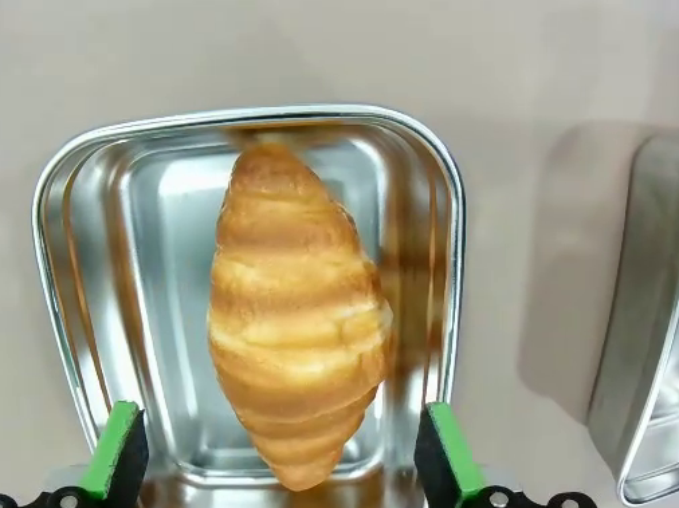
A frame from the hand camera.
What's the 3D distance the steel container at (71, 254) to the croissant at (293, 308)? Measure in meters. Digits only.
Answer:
0.075
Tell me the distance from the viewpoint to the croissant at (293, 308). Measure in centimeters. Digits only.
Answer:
15.6
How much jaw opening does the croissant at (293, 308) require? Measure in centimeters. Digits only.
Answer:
6.4
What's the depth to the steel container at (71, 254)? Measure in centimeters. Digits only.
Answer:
15.0
